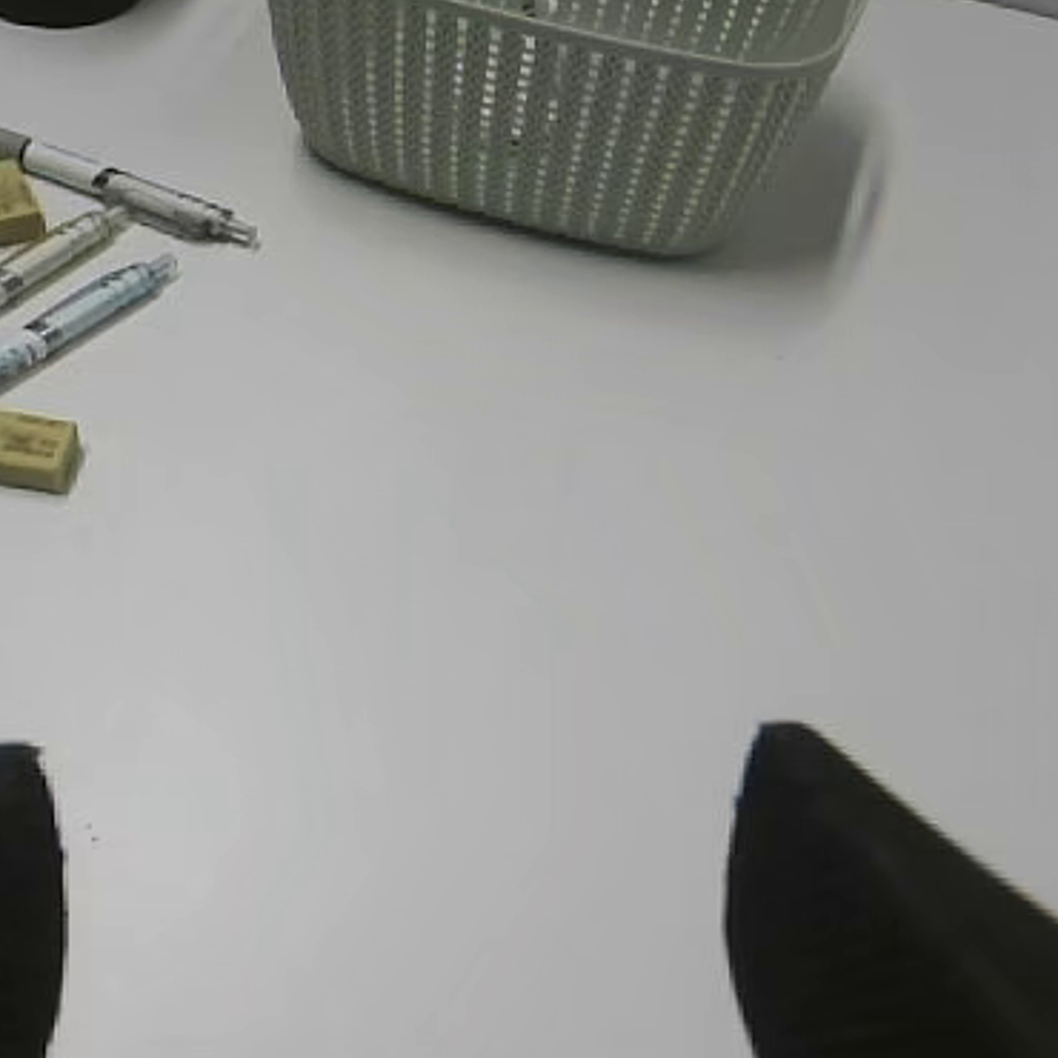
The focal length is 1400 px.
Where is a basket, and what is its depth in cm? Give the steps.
Pixel: (573, 75)
Opposite edges: (287, 85), (822, 85)
Size in the image = 822 - 287 = 535 px
Real size: about 18.6 cm
Depth = focal length * real size / size in the image = 1400 * 18.6 / 535 = 48.7 cm
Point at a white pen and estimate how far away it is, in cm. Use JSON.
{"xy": [98, 230], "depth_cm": 49.7}
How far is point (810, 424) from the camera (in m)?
0.47
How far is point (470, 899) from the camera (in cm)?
35.6
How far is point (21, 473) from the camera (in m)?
0.43
